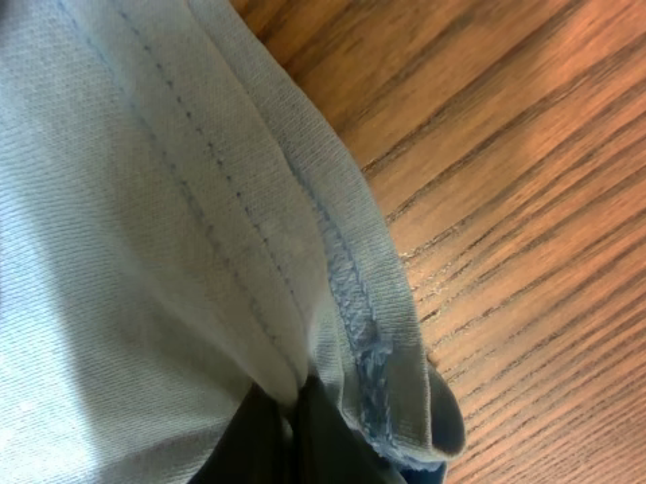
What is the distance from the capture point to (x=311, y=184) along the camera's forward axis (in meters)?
0.078

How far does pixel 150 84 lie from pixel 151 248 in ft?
0.093

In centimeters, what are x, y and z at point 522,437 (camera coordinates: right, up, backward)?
(5.0, -5.0, -11.5)

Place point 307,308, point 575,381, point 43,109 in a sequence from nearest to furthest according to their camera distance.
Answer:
point 43,109 → point 307,308 → point 575,381

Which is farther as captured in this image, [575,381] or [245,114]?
[575,381]

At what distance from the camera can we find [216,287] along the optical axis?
0.082m

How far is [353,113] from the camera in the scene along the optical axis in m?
0.075

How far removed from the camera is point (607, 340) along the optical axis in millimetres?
105

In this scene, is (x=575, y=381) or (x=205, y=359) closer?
(x=205, y=359)

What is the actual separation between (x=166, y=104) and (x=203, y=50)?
0.035ft

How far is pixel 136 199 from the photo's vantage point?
0.074 metres

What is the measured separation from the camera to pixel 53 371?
0.084m

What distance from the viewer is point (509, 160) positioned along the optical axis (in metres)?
0.083

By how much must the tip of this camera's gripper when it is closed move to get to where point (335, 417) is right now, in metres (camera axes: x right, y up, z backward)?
(0.010, 0.005, 0.022)

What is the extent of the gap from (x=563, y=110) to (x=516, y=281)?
0.035 meters

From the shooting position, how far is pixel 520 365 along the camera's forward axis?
104 mm

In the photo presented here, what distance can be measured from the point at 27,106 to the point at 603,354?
12.9 centimetres

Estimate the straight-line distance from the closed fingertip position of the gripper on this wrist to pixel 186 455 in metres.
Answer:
0.029

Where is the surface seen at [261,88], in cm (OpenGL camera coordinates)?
(-1.0, 2.6, -7.1)

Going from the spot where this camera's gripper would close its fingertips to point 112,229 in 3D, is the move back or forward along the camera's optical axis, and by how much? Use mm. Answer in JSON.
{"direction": "back", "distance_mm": 20}

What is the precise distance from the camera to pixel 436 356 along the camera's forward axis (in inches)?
3.93

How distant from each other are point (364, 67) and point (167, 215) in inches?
1.66

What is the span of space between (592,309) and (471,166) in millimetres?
47

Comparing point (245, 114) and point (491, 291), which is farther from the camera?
point (491, 291)

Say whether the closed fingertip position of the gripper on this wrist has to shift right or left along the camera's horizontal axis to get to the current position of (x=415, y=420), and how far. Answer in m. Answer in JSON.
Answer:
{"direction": "right", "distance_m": 0.028}

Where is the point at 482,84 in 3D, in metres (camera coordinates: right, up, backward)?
(0.027, 0.027, -0.077)

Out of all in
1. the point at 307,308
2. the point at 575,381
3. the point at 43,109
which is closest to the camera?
the point at 43,109
